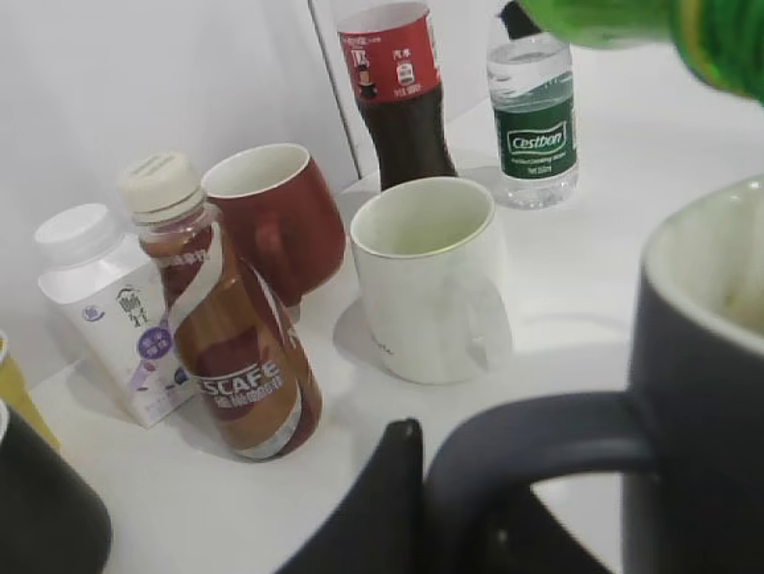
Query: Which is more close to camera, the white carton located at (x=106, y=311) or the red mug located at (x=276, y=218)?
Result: the white carton
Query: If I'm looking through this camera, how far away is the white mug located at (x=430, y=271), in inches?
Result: around 12.6 inches
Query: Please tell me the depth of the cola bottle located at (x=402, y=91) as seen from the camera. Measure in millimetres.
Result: around 426 millimetres
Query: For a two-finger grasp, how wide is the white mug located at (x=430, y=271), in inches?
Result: around 3.1 inches
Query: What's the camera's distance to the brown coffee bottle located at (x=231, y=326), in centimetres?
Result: around 29.9 centimetres
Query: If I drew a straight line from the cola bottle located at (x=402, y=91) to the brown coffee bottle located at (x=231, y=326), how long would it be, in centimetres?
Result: around 20.8 centimetres
